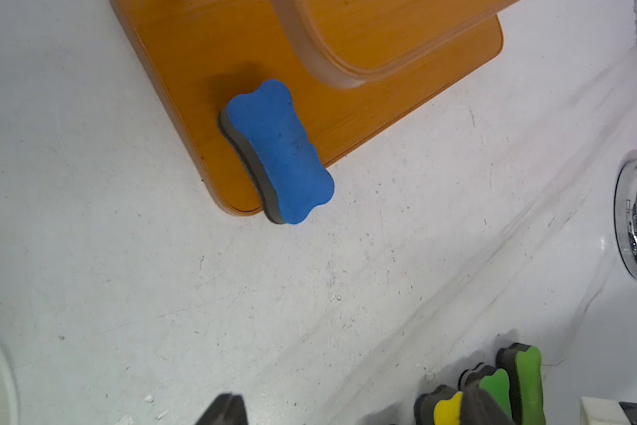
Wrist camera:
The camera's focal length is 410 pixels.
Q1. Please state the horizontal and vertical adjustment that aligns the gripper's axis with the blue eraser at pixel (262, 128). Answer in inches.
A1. left: 1.6 inches, up: 0.5 inches

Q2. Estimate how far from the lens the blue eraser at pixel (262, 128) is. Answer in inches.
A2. 8.4 inches

